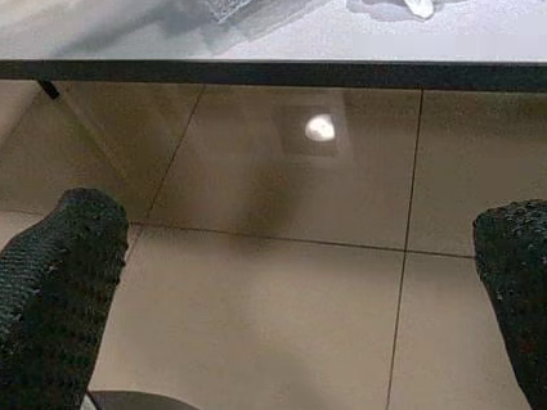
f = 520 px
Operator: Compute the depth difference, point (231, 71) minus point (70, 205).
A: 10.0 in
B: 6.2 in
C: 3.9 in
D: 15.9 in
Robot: B
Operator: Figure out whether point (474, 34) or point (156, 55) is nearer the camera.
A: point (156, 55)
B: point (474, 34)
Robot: B
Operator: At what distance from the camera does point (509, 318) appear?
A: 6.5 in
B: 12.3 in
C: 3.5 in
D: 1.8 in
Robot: C
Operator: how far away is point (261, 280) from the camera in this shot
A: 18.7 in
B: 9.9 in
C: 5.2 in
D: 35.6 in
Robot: D
